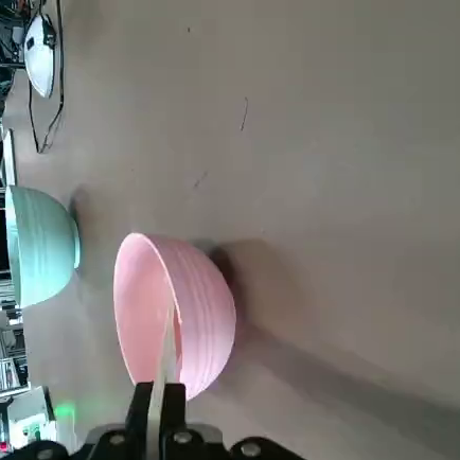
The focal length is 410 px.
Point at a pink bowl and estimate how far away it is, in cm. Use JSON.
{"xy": [204, 333], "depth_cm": 23.2}
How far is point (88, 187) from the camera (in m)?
0.592
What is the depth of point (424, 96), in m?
0.151
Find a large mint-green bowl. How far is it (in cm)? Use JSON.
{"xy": [43, 243], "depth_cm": 59.2}
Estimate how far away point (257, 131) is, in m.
0.239
